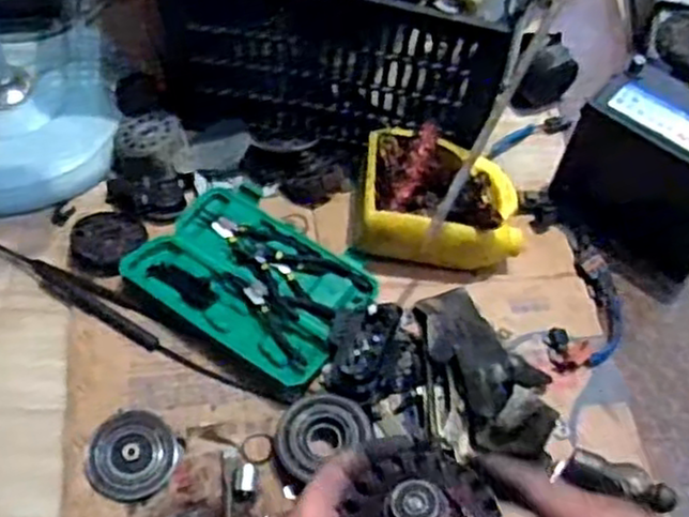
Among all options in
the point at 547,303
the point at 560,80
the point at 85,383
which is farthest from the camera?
the point at 560,80

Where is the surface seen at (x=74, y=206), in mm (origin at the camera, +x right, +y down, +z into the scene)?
(-390, -76, 1130)

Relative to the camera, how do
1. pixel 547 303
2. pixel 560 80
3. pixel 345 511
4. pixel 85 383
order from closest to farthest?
1. pixel 345 511
2. pixel 85 383
3. pixel 547 303
4. pixel 560 80

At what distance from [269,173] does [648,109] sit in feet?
1.723

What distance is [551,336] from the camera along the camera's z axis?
1.073 meters

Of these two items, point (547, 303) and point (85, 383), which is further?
point (547, 303)

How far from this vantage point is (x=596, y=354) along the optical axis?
1.052m

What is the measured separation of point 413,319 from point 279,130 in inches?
14.39

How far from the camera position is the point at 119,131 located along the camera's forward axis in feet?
3.730

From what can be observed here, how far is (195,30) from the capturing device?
3.645ft

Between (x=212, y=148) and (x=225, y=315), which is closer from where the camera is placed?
(x=225, y=315)

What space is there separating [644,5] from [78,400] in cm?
118.8

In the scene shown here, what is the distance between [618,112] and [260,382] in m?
0.585

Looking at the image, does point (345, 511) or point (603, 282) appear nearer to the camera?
point (345, 511)

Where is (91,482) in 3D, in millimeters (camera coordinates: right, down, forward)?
(-294, 260, 903)

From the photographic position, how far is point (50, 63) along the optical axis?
4.032 ft

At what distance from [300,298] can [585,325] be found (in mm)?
403

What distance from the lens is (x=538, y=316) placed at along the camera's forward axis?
110.4 centimetres

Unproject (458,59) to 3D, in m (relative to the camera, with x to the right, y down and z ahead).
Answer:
(0.150, -0.262, 1.045)

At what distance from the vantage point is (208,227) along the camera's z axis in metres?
1.096

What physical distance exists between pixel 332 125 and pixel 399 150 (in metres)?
0.138

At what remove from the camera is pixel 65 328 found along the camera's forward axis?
1013 mm

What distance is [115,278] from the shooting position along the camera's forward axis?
1041 mm
